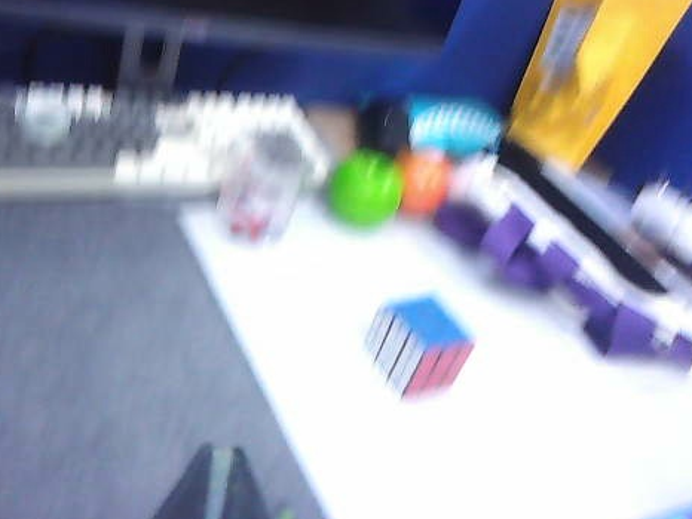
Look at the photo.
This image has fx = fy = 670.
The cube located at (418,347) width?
Roughly 8.2cm

